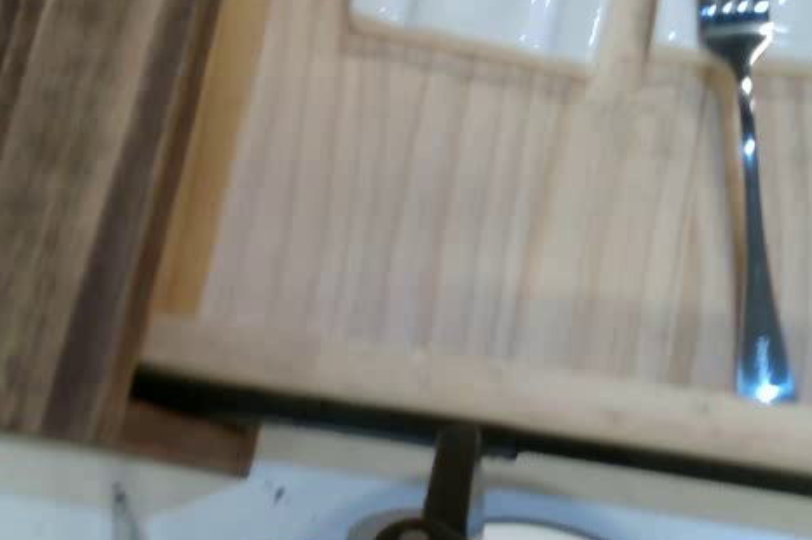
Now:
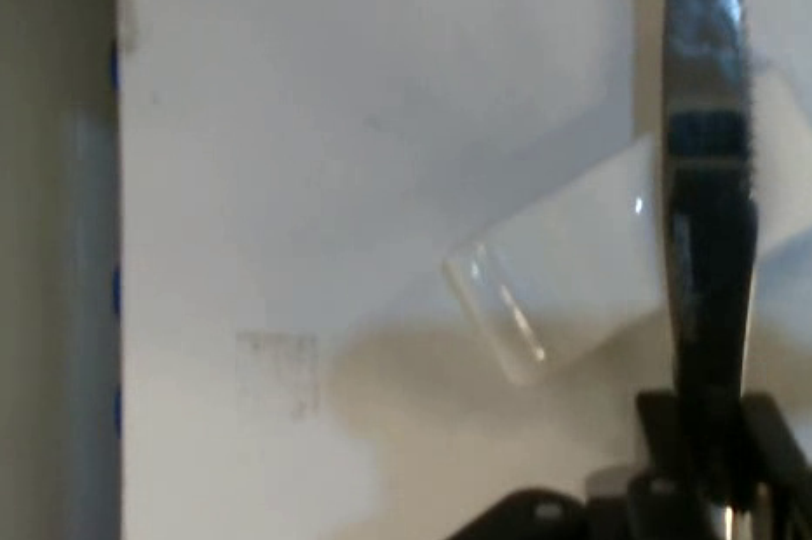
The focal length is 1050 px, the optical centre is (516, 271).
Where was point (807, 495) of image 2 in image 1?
on the gripper
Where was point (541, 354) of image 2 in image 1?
out of view
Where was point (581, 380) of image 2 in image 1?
out of view
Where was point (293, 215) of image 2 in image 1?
out of view
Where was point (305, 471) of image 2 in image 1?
out of view
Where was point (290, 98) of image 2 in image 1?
out of view
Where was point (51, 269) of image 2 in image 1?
out of view
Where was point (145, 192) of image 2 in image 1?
out of view
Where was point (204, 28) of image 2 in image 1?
out of view
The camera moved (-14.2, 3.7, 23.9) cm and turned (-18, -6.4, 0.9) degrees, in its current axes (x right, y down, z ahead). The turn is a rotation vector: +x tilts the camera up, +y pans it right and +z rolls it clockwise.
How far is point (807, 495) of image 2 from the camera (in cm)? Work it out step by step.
Match in image 1: it moves with the camera, so can't triangulate
Depth by eye ≈ 13.7 cm
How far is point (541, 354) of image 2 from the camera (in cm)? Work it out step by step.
Match in image 1: out of view, so can't triangulate
Depth by eye ≈ 20.7 cm
